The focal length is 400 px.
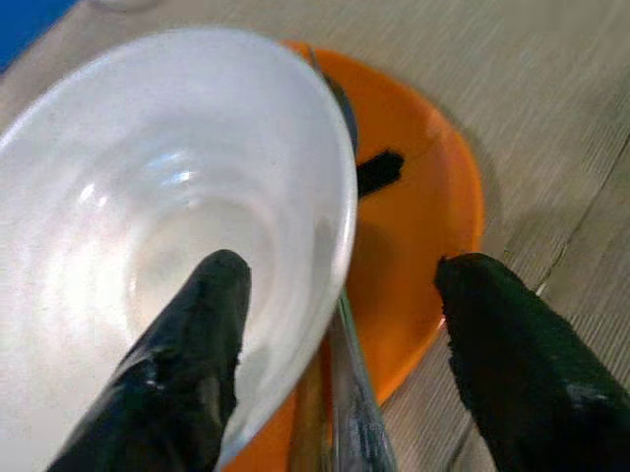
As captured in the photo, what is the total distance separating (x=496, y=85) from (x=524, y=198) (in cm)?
5.8

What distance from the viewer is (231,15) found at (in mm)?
250

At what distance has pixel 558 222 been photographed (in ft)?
0.494

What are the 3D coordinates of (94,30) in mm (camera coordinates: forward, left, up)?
(289, 161, 146)

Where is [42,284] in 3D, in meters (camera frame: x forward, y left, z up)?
(0.159, 0.109, -0.021)

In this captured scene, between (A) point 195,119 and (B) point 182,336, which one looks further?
(A) point 195,119

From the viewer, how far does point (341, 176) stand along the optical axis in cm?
10.6

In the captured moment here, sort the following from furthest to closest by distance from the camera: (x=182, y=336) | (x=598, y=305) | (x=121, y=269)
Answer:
(x=121, y=269) → (x=598, y=305) → (x=182, y=336)

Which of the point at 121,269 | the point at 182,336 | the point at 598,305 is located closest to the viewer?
the point at 182,336

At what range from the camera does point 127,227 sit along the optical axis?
0.172m

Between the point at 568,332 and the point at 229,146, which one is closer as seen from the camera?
the point at 568,332

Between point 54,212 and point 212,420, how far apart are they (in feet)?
0.442

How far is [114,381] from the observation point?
60 millimetres

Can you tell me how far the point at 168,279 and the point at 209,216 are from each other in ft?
0.102

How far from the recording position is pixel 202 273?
0.084 meters

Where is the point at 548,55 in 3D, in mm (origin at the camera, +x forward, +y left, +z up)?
(178, -104, 79)

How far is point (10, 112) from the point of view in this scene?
0.283 meters

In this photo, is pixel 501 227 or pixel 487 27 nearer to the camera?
pixel 501 227

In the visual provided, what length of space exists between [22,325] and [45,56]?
0.240m

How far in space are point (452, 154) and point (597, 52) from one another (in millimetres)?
80

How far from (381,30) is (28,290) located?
205 mm

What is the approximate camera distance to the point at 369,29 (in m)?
0.214

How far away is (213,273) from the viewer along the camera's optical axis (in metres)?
0.084
